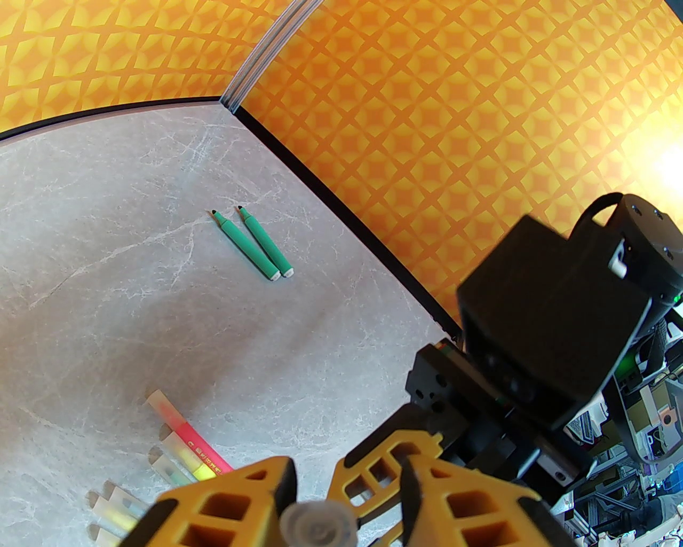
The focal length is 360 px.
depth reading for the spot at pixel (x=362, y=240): 68.4 cm
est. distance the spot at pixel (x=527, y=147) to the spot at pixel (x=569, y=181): 10.4 cm
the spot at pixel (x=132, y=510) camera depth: 18.4 cm
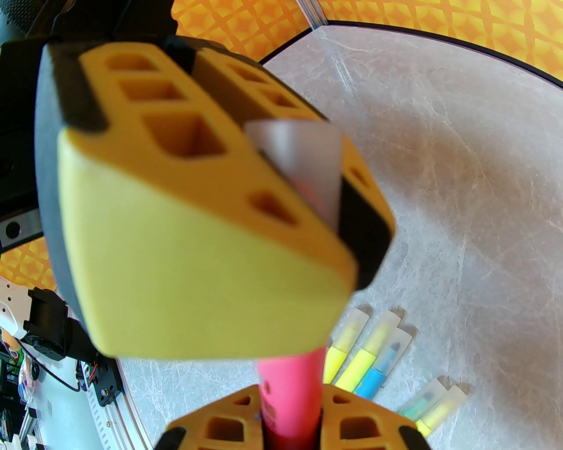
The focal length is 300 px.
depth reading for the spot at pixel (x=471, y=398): 15.8 cm
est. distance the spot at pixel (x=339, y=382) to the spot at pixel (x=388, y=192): 17.9 cm
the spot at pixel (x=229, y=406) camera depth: 7.1 cm
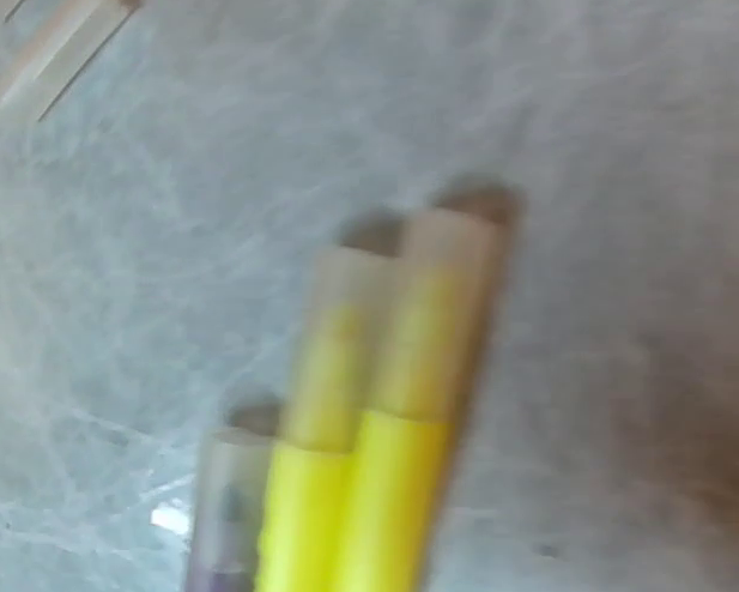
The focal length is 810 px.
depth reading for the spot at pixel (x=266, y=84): 16.0 cm
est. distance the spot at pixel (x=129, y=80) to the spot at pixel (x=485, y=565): 12.8 cm
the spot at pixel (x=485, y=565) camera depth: 14.2 cm
